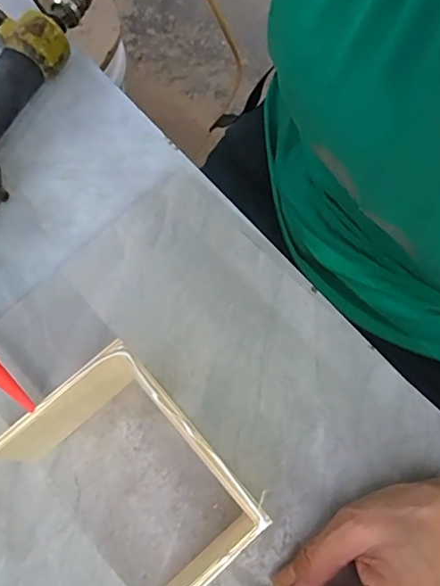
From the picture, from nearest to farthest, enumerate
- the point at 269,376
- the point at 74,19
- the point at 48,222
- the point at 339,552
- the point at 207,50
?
the point at 339,552
the point at 269,376
the point at 48,222
the point at 74,19
the point at 207,50

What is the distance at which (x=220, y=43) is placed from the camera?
1.319 metres

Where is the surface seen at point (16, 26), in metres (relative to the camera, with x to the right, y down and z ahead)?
(-0.149, -0.192, 0.374)

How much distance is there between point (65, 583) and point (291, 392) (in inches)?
7.00

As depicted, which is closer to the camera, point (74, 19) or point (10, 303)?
point (10, 303)

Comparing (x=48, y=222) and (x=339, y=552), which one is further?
(x=48, y=222)

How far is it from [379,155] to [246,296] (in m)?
0.131

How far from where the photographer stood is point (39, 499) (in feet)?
0.963

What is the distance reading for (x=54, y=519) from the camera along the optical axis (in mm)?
289

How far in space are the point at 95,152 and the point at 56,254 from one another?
0.295 feet

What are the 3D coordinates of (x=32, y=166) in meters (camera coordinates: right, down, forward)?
(-0.143, -0.094, 0.384)

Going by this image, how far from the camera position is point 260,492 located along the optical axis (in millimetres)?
298

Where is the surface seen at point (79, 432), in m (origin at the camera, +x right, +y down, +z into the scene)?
(-0.089, 0.090, 0.309)

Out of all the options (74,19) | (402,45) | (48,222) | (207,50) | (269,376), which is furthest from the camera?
(207,50)

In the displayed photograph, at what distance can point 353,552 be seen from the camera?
24.9 centimetres

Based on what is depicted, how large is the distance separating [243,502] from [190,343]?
0.122 metres

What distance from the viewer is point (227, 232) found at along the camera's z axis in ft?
1.187

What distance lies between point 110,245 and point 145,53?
3.645 feet

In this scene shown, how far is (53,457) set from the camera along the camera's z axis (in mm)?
303

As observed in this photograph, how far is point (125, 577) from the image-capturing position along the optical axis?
0.282 meters

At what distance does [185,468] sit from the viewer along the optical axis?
0.993 feet

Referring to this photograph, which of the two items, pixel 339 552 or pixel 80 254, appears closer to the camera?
pixel 339 552

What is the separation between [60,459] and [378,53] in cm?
27.9
